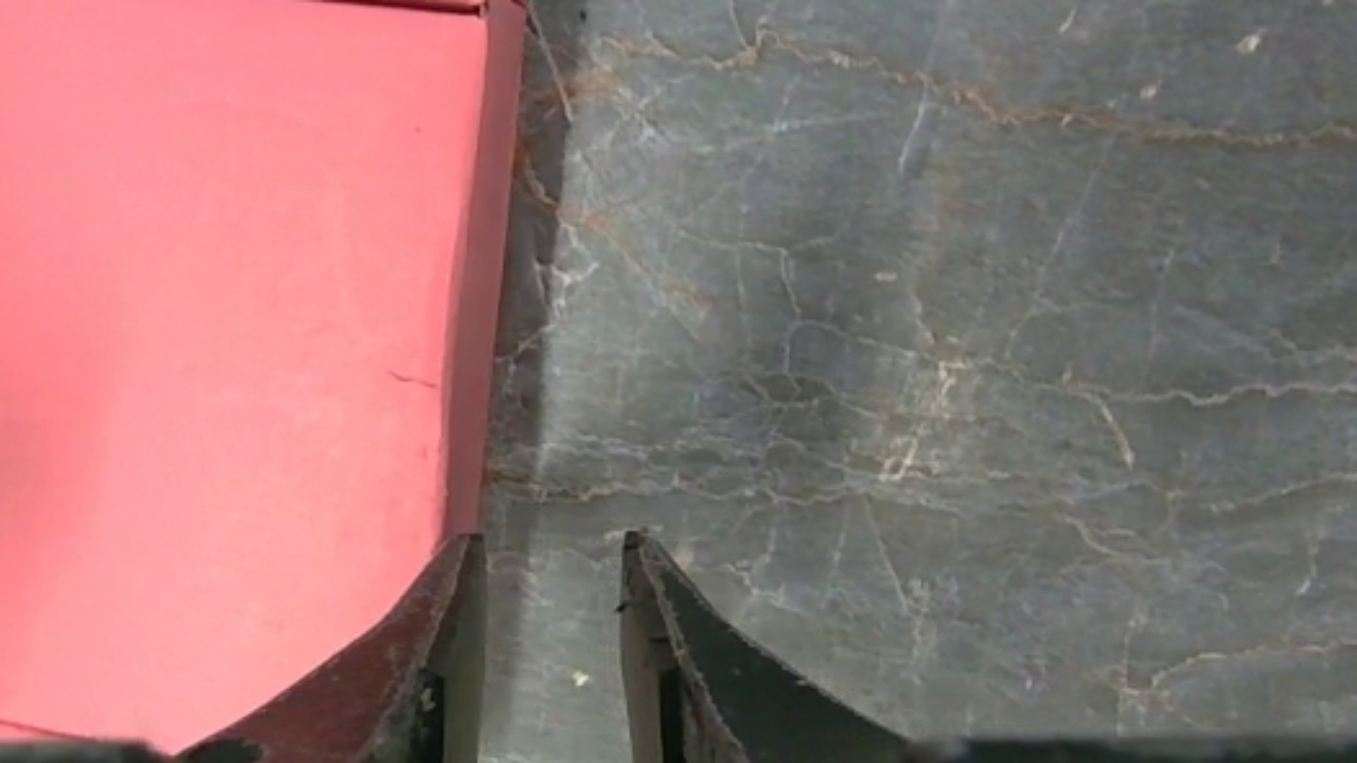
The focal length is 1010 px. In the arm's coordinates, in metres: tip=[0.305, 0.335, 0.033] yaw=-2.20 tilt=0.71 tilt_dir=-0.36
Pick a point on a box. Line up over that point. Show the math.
Box: pixel (199, 310)
Going straight down, the gripper lands at: (575, 527)
Offset right in the image ≈ -0.048 m
Offset up in the image ≈ 0.038 m
Image right, in the arm's axes = (cos(yaw), sin(yaw)) = (cos(-2.20), sin(-2.20)) = (-0.589, -0.808)
Image up, in the arm's axes = (-sin(yaw), cos(yaw)) = (0.808, -0.589)
Move = offset right * image right + offset up * image up = -0.048 * (-0.589, -0.808) + 0.038 * (0.808, -0.589) = (0.059, 0.016) m
Target = tip + move = (0.305, 0.335) + (0.059, 0.016) = (0.364, 0.351) m
Length of the move = sqrt(0.059^2 + 0.016^2) = 0.061 m
Lined up to begin with (within 0.02 m)? 0.061 >= 0.02, so no
